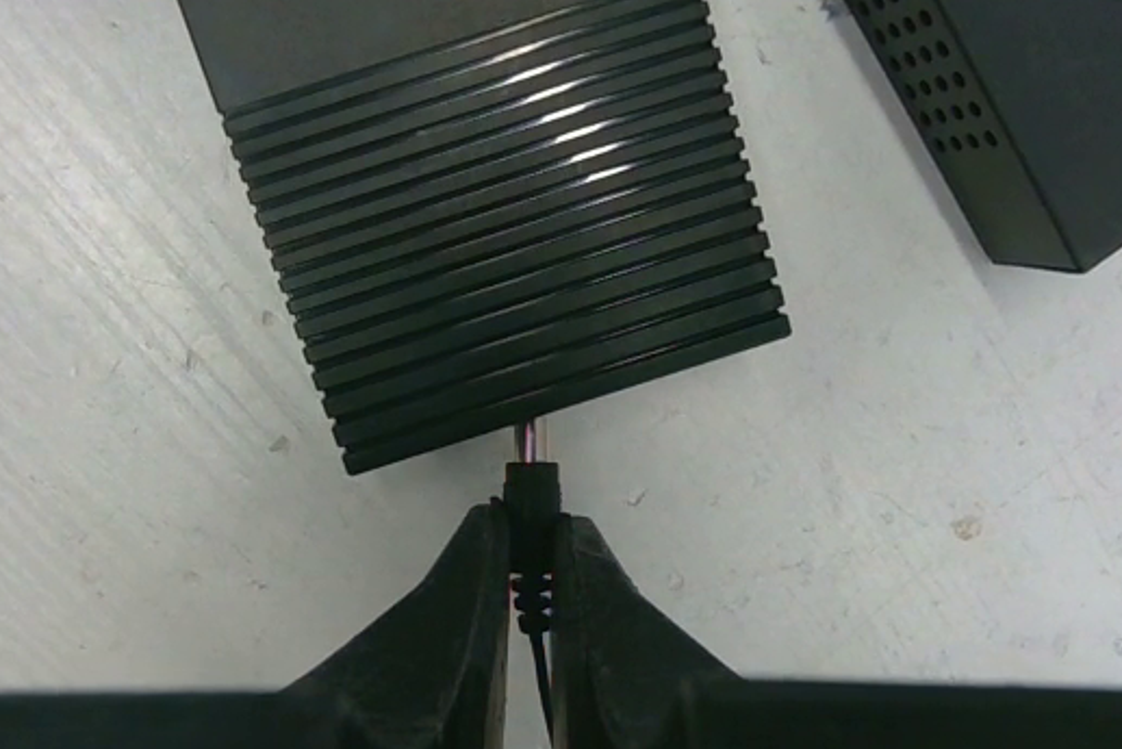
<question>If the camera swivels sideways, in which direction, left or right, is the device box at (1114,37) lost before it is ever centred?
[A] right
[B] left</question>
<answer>B</answer>
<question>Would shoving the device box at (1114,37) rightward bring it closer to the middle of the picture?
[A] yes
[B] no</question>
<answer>B</answer>
